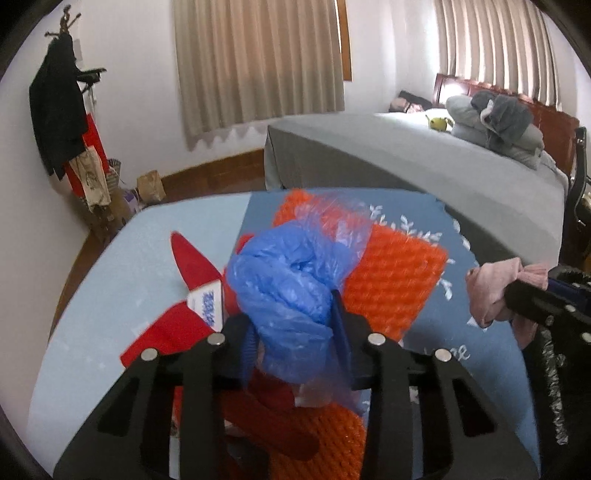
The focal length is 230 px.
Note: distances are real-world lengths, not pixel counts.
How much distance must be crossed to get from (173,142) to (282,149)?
3.435 feet

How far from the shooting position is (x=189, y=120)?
1516mm

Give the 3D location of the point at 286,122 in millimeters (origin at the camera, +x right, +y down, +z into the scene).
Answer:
(-77, -800, 1358)

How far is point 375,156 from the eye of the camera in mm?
727

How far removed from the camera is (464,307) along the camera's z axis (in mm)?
178

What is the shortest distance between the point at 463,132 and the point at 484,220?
121.1 cm

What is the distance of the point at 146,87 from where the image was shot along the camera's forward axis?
120.1cm

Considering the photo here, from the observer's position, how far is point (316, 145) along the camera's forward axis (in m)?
0.992

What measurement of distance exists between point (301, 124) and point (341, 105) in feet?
3.694

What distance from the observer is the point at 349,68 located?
187.0cm

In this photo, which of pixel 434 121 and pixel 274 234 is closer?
pixel 274 234

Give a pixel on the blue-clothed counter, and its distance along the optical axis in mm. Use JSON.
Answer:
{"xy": [121, 259], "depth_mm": 279}

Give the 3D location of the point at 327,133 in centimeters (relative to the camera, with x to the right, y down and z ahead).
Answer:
(14.0, -52.1, 99.1)

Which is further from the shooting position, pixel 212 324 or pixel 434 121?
pixel 434 121

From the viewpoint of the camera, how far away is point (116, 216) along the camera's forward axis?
1.224 m

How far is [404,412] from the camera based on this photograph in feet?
0.138

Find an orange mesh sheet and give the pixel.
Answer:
(395, 280)

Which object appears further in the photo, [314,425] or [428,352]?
[428,352]

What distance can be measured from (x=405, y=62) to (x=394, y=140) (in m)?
2.443

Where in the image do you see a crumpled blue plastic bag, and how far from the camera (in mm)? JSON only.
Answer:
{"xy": [291, 291], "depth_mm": 92}
